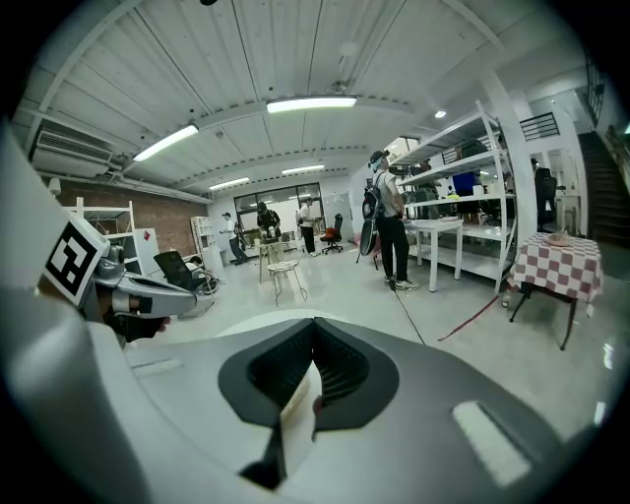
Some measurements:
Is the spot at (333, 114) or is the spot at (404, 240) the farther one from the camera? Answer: the spot at (333, 114)
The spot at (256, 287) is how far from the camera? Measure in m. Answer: 2.50 m
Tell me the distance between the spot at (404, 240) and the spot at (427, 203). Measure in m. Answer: 0.86 m
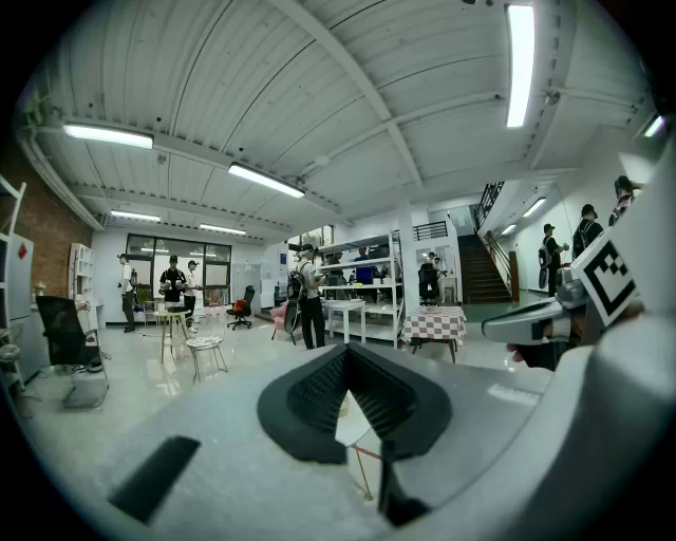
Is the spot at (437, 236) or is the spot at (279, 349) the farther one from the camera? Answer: the spot at (437, 236)
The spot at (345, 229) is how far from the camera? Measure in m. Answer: 8.88 m
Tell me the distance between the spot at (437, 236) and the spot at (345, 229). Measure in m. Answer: 4.94 m
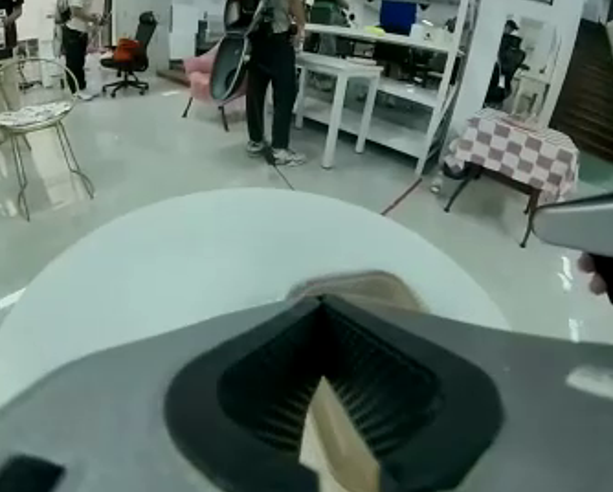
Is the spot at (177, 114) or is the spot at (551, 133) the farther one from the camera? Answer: the spot at (177, 114)
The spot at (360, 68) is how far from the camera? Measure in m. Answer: 1.61 m
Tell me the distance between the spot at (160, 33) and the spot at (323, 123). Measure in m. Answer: 3.42 m
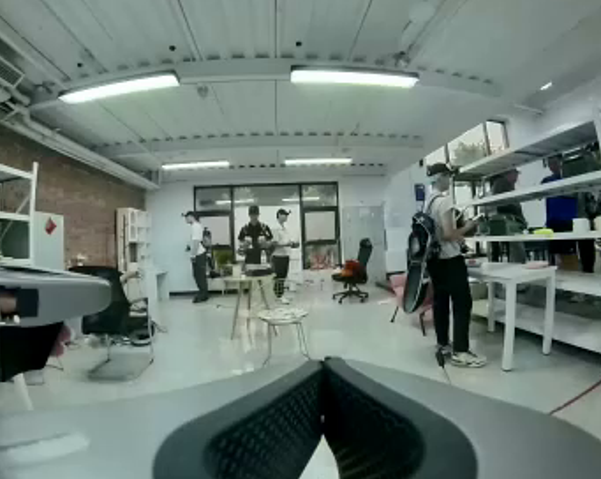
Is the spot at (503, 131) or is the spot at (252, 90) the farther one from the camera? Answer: the spot at (503, 131)
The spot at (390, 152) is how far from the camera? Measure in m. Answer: 4.67 m
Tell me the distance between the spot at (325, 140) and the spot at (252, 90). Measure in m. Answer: 1.65 m
